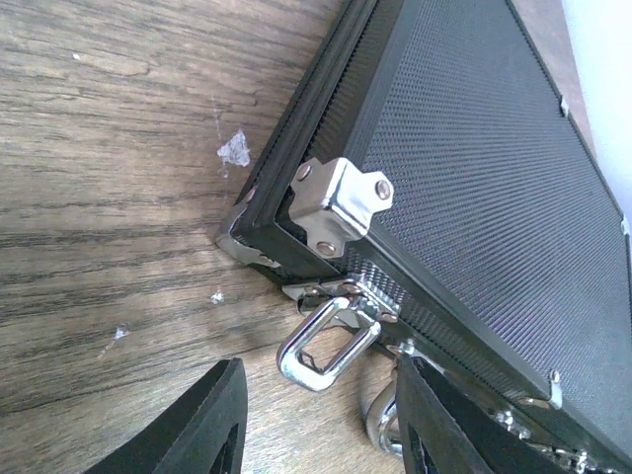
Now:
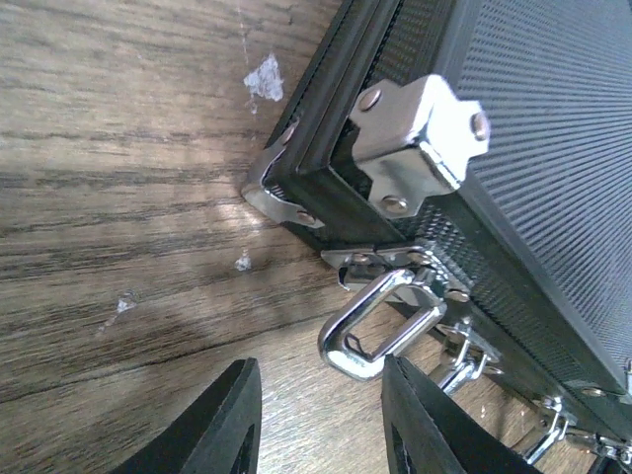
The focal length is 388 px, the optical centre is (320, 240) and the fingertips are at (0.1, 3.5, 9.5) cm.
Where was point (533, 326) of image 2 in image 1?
[457, 342]
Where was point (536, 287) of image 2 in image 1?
[443, 307]
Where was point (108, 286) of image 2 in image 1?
[108, 318]
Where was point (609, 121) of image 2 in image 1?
[525, 170]
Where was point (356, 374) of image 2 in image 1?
[312, 387]
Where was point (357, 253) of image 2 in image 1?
[308, 286]
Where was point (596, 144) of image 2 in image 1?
[509, 191]
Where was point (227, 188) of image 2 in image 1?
[204, 237]
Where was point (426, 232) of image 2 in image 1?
[354, 268]
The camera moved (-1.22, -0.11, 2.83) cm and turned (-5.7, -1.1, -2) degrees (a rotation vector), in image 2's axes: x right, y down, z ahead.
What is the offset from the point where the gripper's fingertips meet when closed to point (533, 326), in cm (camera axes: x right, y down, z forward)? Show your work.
Match in image 1: (457, 342)
Lens distortion: small
Corrected for the turn = (457, 342) rotated by (5.7, 1.1, 2) degrees = (459, 307)
Disparity in x = 459 − 533 = -74 px
Pixels from centre = 459 − 320 = 139 px
Depth = (focal length × move right − pixels from centre × move ahead) ÷ disparity = (388 × (-1.22) − 139 × 2.83) ÷ (-74) = (-473.36 − 393.37) ÷ (-74) = -866.73 ÷ (-74) = 11.7 cm
Right of the camera = (x − centre x) × depth ÷ focal length = (533 − 320) × 11.7 ÷ 388 = 6.4 cm
Down from the camera = (y − centre y) × depth ÷ focal length = (326 − 240) × 11.7 ÷ 388 = 2.6 cm
Offset = (right, down, depth) − fingertips = (6.4, 2.6, 11.7) − (0.1, 3.5, 9.5) = (6.3, -0.9, 2.2) cm
Between the fingers? no
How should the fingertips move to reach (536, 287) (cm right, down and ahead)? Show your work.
Match in image 1: (443, 307)
Lens distortion: small
Corrected for the turn = (443, 307) rotated by (5.7, 1.1, 2) degrees = (448, 272)
Disparity in x = 448 − 536 = -88 px
Pixels from centre = 448 − 320 = 128 px
Depth = (focal length × move right − pixels from centre × move ahead) ÷ disparity = (388 × (-1.22) − 128 × 2.83) ÷ (-88) = (-473.36 − 362.24) ÷ (-88) = -835.6 ÷ (-88) = 9.5 cm
Right of the camera = (x − centre x) × depth ÷ focal length = (536 − 320) × 9.5 ÷ 388 = 5.3 cm
Down from the camera = (y − centre y) × depth ÷ focal length = (287 − 240) × 9.5 ÷ 388 = 1.2 cm
Offset = (right, down, depth) − fingertips = (5.3, 1.2, 9.5) − (0.1, 3.5, 9.5) = (5.2, -2.3, 0.0) cm
Between the fingers? no
